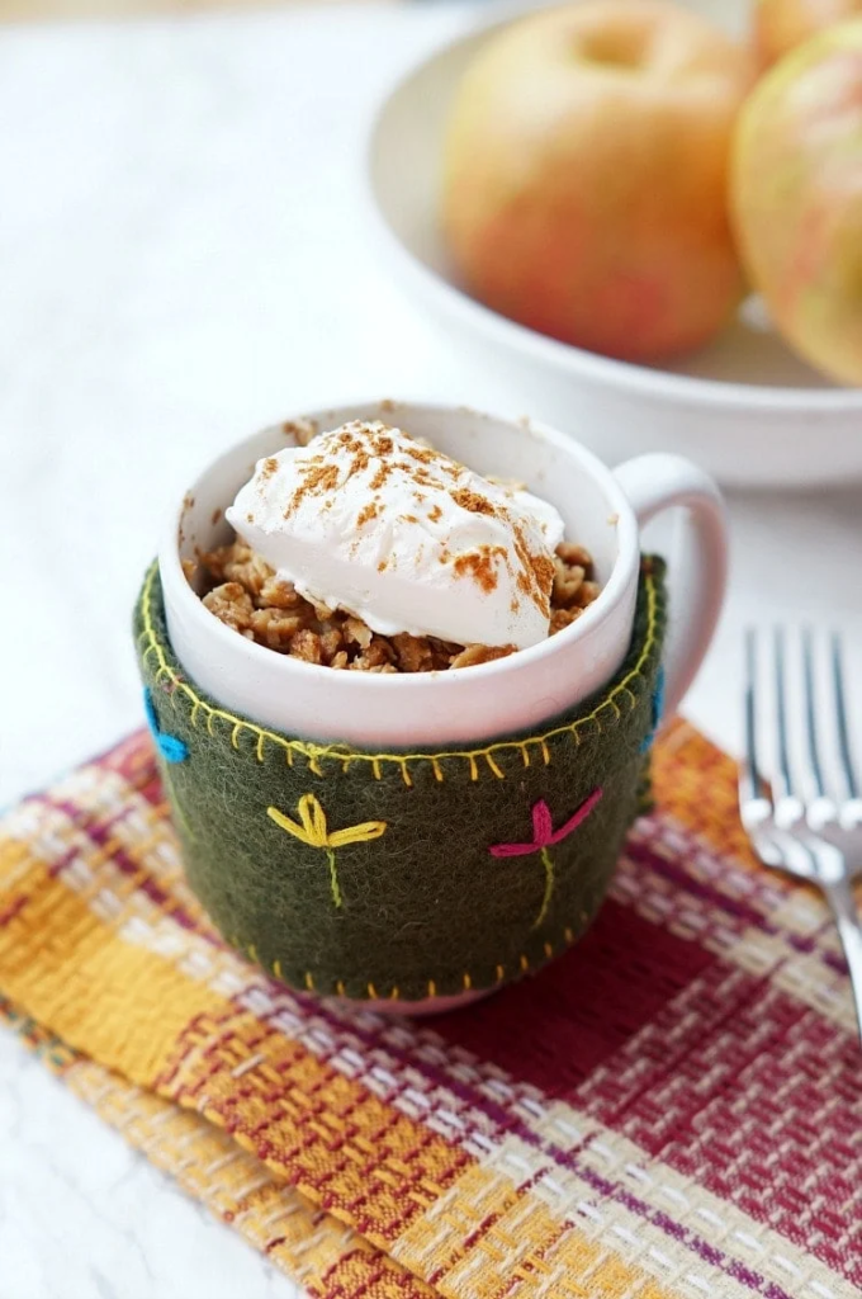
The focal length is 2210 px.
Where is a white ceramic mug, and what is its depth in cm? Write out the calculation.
Location: (482, 686)
Endpoints: (170, 636), (723, 546)
Apparent size = √((723 - 170)² + (636 - 546)²) = 560 px
Real size ≈ 10.3 cm
Distance = focal length × real size / apparent size = 2210 × 10.3 / 560 = 40.6 cm
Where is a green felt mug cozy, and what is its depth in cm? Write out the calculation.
Location: (405, 827)
Endpoints: (178, 835), (638, 812)
Apparent size = √((638 - 178)² + (835 - 812)²) = 461 px
Real size ≈ 8.5 cm
Distance = focal length × real size / apparent size = 2210 × 8.5 / 461 = 40.7 cm
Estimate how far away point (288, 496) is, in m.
0.405
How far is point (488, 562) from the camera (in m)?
0.397
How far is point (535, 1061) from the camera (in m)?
0.443
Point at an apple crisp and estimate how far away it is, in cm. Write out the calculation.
Location: (346, 633)
Endpoints: (207, 605), (573, 620)
Apparent size = √((573 - 207)² + (620 - 605)²) = 366 px
Real size ≈ 6.8 cm
Distance = focal length × real size / apparent size = 2210 × 6.8 / 366 = 41.1 cm
